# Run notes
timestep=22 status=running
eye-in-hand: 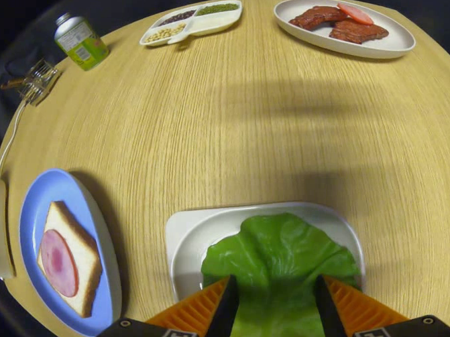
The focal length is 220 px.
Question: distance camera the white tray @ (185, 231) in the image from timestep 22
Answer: 167 mm

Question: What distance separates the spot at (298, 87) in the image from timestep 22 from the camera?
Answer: 196 mm

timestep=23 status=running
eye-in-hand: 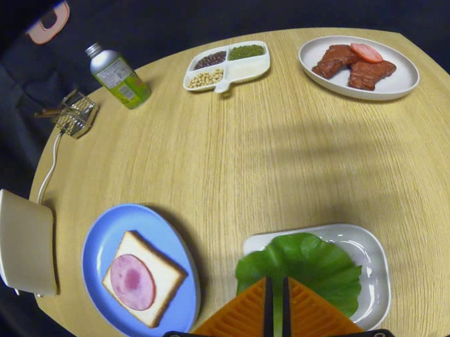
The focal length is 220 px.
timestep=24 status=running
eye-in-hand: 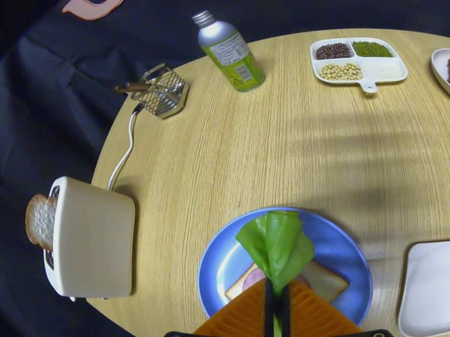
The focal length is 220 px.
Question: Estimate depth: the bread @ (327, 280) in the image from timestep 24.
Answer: 177 mm

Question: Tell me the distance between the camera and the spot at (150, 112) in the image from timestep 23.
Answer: 399 mm

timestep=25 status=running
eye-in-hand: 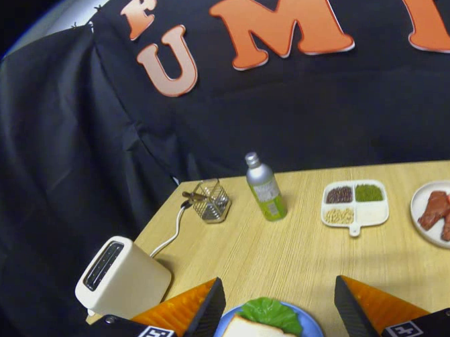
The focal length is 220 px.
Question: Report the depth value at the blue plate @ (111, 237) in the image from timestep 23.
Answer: 273 mm

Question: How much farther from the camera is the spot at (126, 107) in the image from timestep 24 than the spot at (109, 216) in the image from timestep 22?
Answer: 484 mm

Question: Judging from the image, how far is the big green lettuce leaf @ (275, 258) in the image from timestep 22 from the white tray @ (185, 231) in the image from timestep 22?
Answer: 75 mm

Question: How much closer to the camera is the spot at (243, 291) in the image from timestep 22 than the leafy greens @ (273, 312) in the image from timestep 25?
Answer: 149 mm

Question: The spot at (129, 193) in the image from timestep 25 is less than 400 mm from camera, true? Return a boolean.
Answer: false

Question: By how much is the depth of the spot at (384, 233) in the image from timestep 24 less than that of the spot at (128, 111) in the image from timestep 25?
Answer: 864 mm

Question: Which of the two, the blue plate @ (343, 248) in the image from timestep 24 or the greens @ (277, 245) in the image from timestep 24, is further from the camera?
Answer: the blue plate

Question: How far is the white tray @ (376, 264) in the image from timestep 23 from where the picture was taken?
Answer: 157 mm

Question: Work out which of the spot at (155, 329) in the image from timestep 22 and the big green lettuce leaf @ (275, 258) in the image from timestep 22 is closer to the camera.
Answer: the spot at (155, 329) in the image from timestep 22

